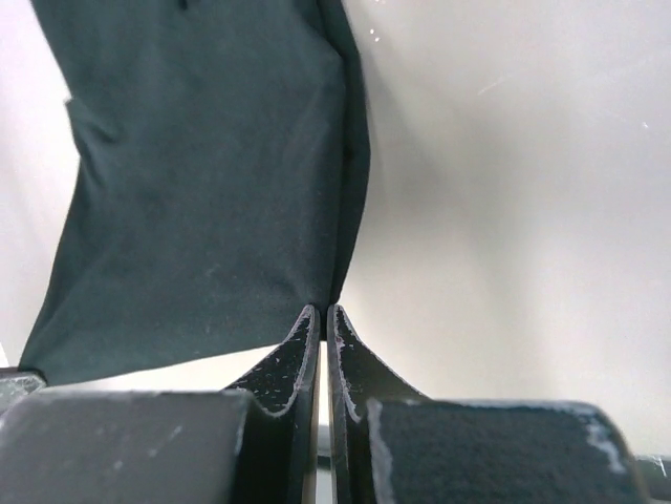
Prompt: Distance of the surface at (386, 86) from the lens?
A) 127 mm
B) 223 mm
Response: B) 223 mm

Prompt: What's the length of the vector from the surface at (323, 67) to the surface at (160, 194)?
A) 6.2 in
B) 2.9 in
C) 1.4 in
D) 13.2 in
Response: A) 6.2 in

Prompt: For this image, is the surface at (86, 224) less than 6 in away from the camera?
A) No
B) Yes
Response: A) No

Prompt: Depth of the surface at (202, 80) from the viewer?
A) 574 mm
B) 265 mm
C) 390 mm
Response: B) 265 mm

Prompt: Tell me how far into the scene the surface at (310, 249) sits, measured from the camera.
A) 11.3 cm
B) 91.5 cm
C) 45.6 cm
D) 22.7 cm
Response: D) 22.7 cm

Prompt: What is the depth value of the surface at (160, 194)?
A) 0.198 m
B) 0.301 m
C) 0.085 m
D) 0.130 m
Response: B) 0.301 m

